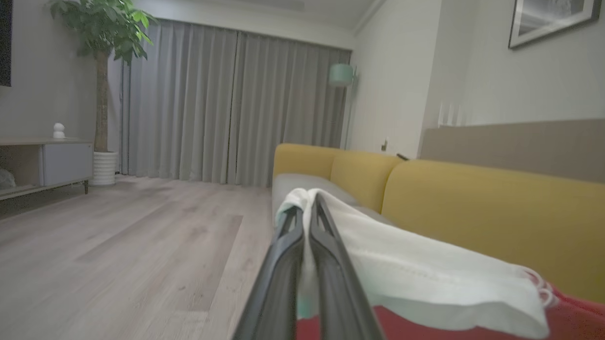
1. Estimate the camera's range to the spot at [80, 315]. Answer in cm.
~78.2 cm.
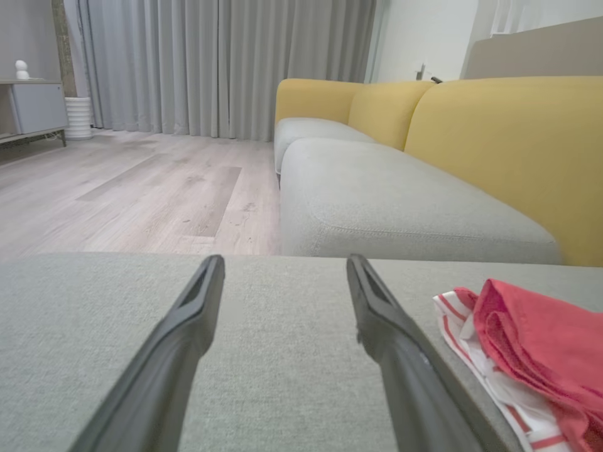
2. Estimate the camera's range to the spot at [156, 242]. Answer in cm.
~111.1 cm.
